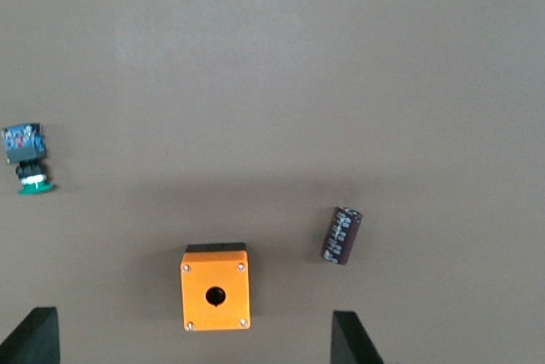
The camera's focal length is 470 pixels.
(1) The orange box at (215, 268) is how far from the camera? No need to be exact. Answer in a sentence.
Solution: Seen from the camera, the orange box lies at a depth of 50 cm.
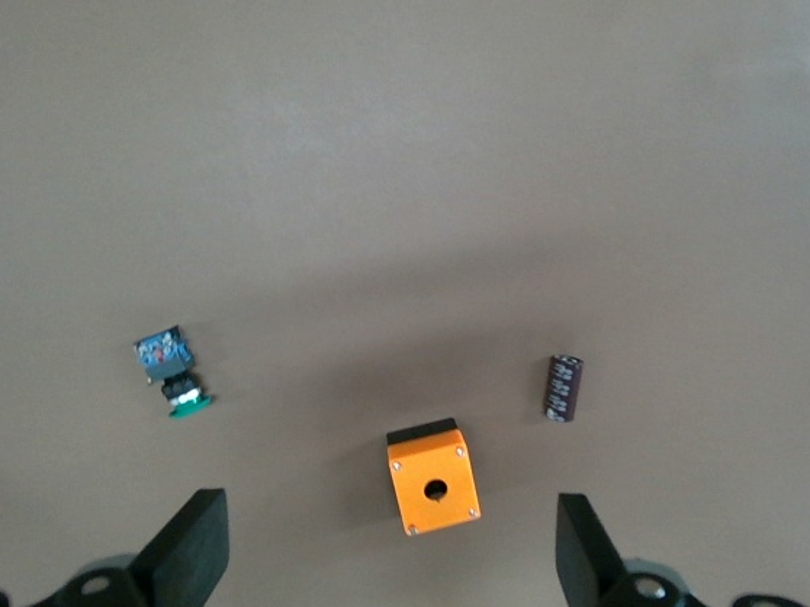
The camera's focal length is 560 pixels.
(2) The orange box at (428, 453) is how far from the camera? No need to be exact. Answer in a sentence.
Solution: Seen from the camera, the orange box lies at a depth of 51 cm.
